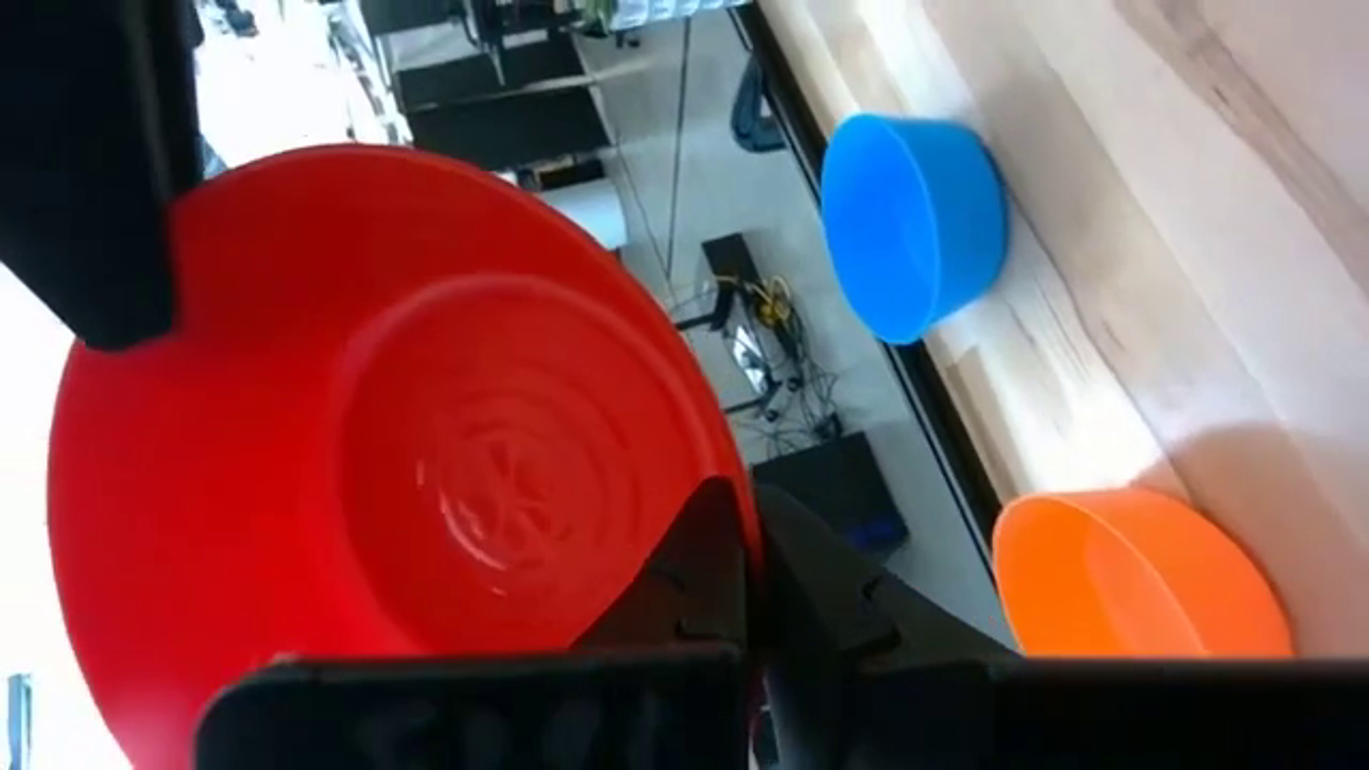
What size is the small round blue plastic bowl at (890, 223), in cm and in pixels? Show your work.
Physical size: about 10.7 cm
Edges: (914, 120), (914, 341)
Apparent size = 341 - 120 = 221 px
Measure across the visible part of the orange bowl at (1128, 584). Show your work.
Physical size: about 10.7 cm
Edges: (995, 572), (1258, 572)
Apparent size = 1258 - 995 = 263 px
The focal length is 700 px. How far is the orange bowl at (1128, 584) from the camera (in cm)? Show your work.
Distance from the camera = focal length * physical size / apparent size = 700 * 10.7 / 263 = 28.5 cm
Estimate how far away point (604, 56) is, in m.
5.266
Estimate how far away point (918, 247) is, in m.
0.394
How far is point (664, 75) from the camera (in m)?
4.045
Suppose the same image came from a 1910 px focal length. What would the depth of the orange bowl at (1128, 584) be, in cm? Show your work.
Distance from the camera = focal length * physical size / apparent size = 1910 * 10.7 / 263 = 77.7 cm
